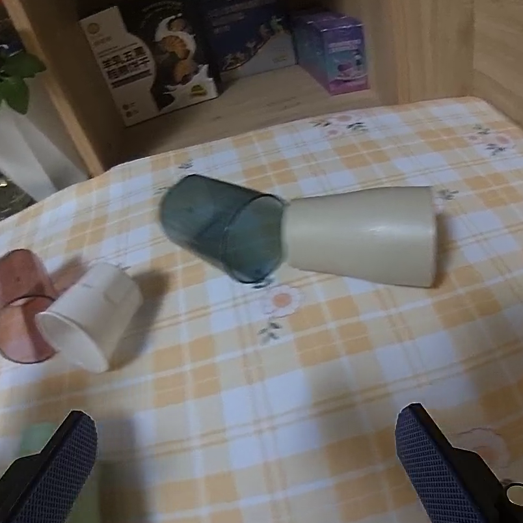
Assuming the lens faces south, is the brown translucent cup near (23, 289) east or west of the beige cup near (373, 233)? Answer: east
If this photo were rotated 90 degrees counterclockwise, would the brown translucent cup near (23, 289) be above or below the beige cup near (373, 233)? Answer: below
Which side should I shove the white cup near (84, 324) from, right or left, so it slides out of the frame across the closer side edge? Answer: right
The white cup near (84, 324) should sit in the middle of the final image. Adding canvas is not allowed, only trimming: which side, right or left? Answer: right
